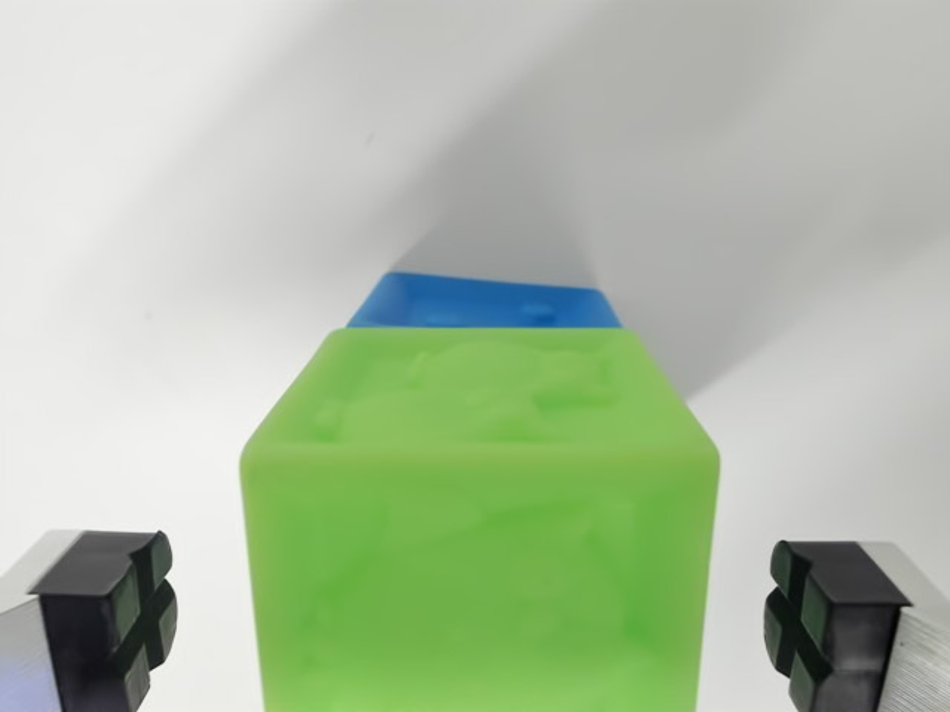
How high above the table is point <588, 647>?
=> Around 10.3 centimetres
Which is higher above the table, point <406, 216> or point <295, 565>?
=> Point <295, 565>
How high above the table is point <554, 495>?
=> Around 10.2 centimetres
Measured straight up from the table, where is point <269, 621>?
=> Around 10.3 centimetres
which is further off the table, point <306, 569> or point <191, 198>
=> Point <306, 569>
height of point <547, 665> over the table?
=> Around 10.3 centimetres
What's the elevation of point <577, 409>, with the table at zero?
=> Around 8.4 centimetres
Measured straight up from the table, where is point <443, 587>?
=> Around 10.3 centimetres
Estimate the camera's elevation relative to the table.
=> Around 17.8 centimetres
